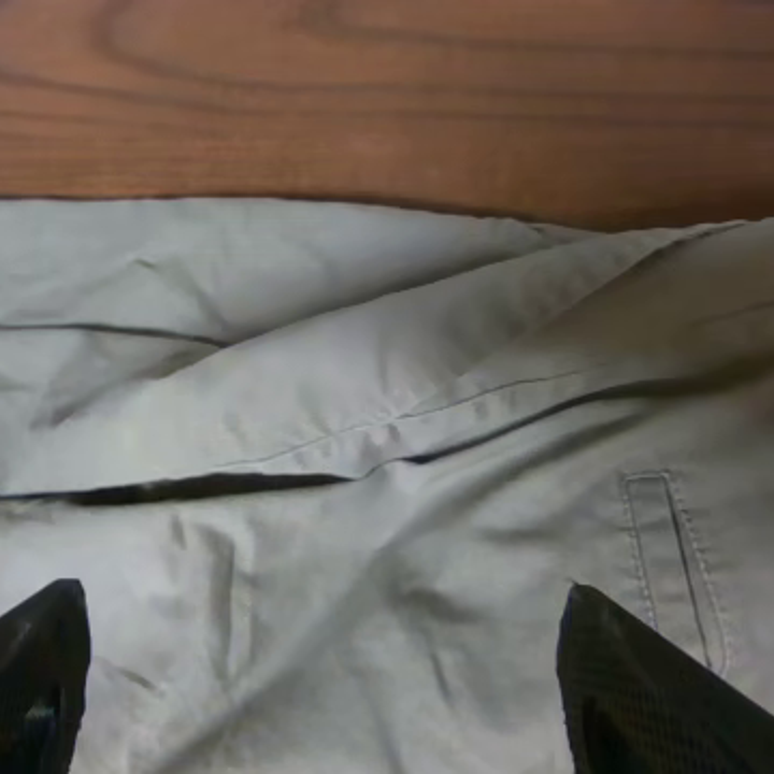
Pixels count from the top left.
Are my fingertips within 71 mm of the pocket located at (x=667, y=551)? True or false?
Answer: False
